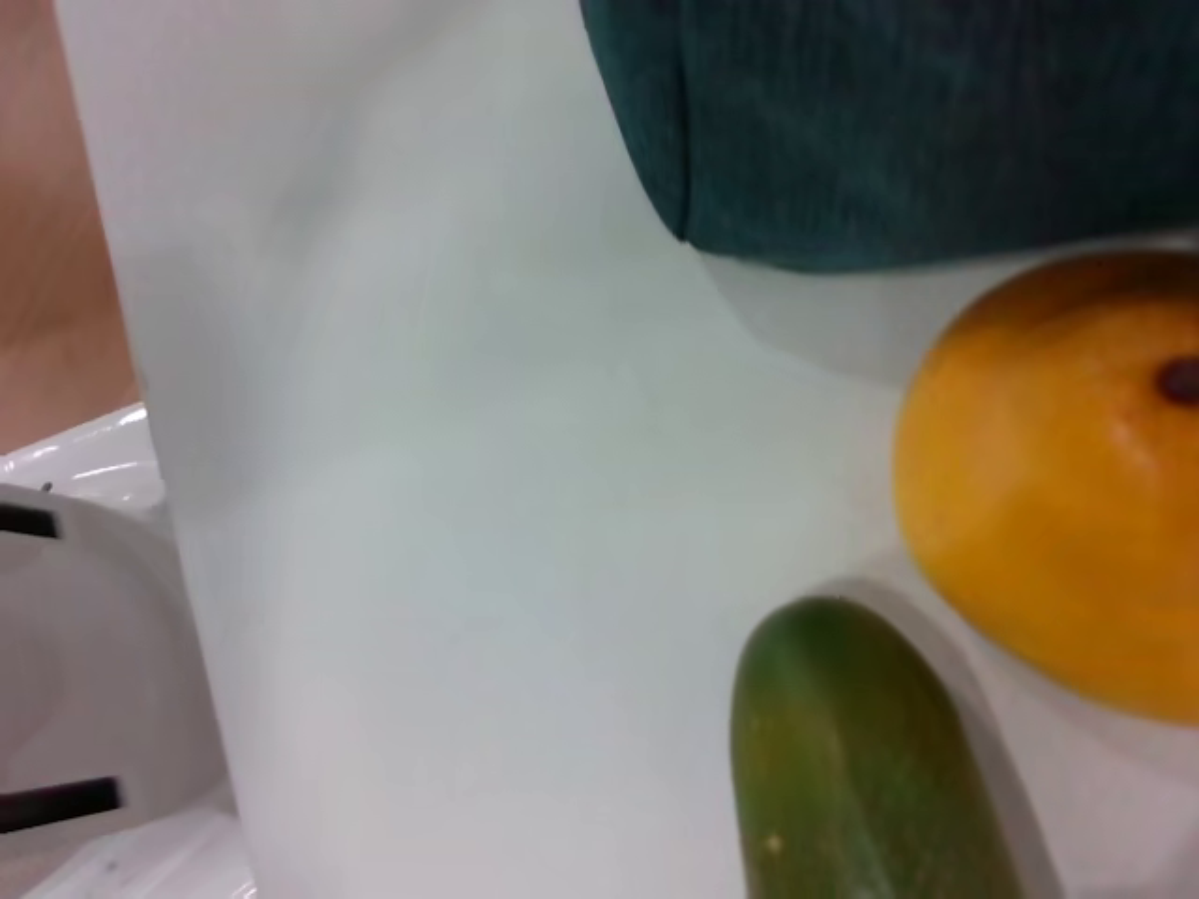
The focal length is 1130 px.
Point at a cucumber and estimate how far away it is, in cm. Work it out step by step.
Position in the image: (862, 751)
Opposite edges: (731, 749), (969, 749)
Span in pixels = 969 - 731 = 238 px
Physical span ≈ 3.7 cm
Depth = focal length * physical span / span in pixels = 1130 * 3.7 / 238 = 17.6 cm
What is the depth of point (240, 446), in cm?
26.0
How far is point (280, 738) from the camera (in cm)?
25.0
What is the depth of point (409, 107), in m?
0.249
